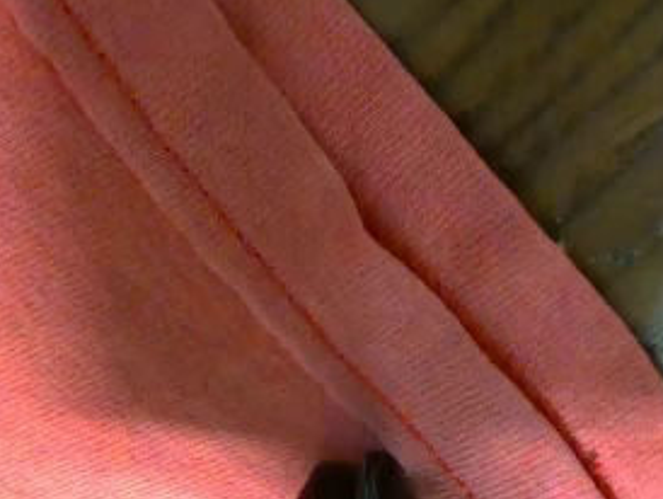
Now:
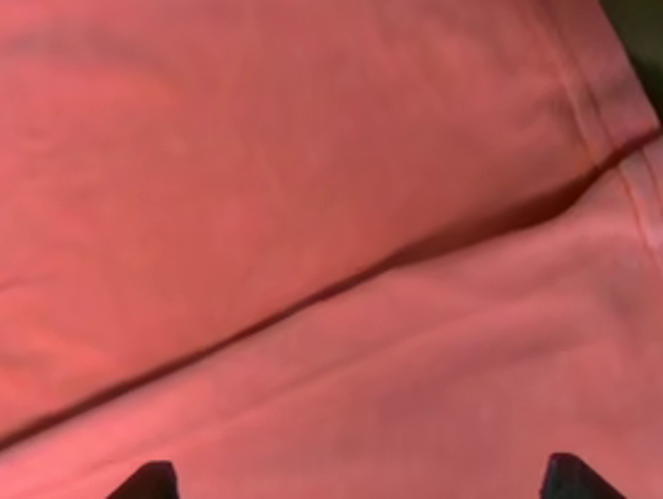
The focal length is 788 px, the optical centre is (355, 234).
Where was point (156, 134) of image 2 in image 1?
out of view
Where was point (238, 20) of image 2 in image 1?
out of view
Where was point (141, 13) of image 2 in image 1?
out of view
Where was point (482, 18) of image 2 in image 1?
out of view
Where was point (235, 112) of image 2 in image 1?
out of view
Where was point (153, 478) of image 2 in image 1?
on the gripper
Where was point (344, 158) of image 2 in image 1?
out of view
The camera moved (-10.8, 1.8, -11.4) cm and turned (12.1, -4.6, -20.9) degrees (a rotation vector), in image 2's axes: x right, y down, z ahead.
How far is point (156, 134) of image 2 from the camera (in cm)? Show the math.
Same point in image 1: out of view, so can't triangulate
Estimated depth ≈ 25.4 cm
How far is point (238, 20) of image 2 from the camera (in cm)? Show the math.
Same point in image 1: out of view, so can't triangulate
Estimated depth ≈ 24.1 cm
